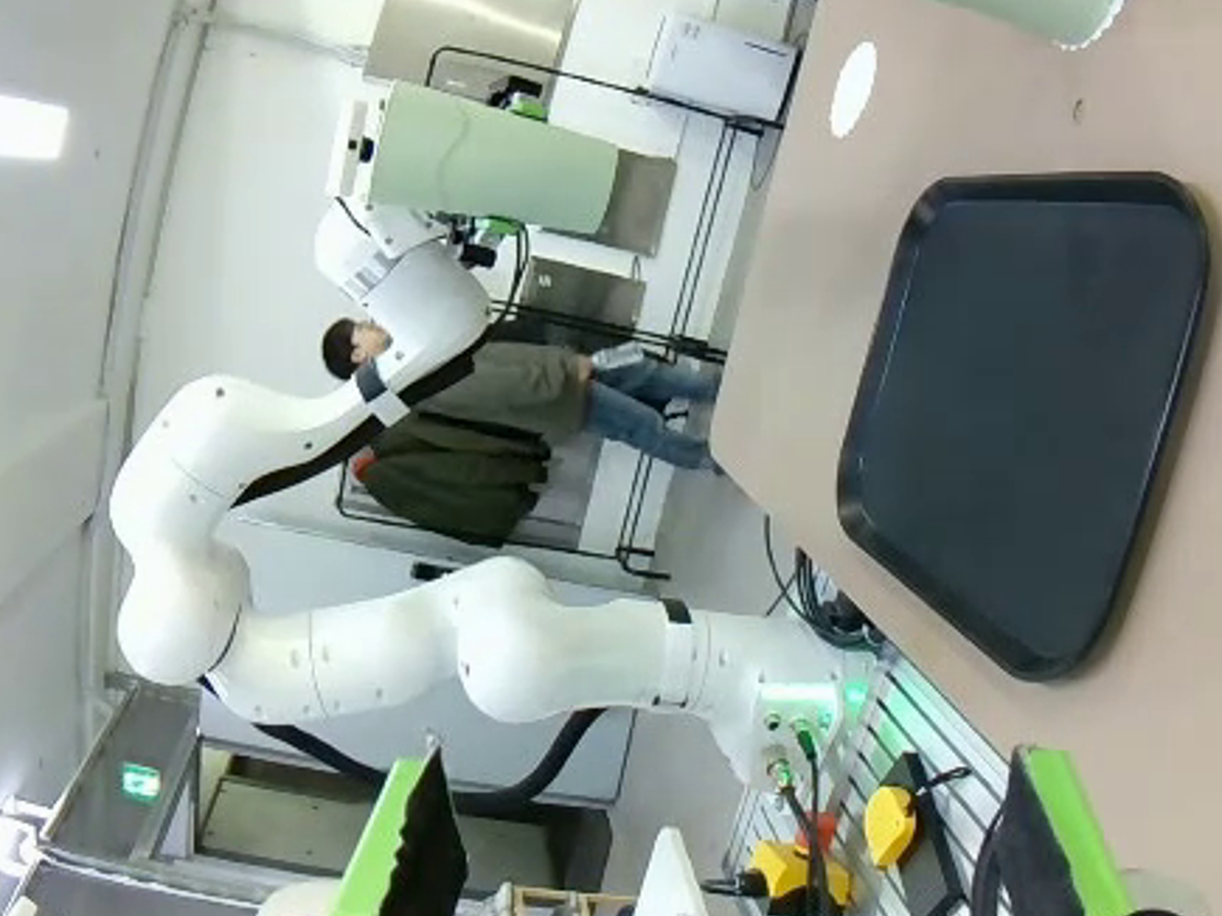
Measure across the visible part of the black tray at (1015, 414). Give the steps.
Actual span: about 26.4 cm
Opposite edges: (955, 623), (1081, 174)
Apparent span = sqrt((1081 - 955)^2 + (623 - 174)^2) = 466 px
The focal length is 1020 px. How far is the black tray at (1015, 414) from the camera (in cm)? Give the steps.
Distance from the camera = focal length * actual span / apparent span = 1020 * 26.4 / 466 = 57.8 cm
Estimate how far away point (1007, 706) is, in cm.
52.1
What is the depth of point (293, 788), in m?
4.468
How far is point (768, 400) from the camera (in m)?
0.993
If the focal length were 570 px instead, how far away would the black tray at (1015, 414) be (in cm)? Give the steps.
Distance from the camera = focal length * actual span / apparent span = 570 * 26.4 / 466 = 32.3 cm
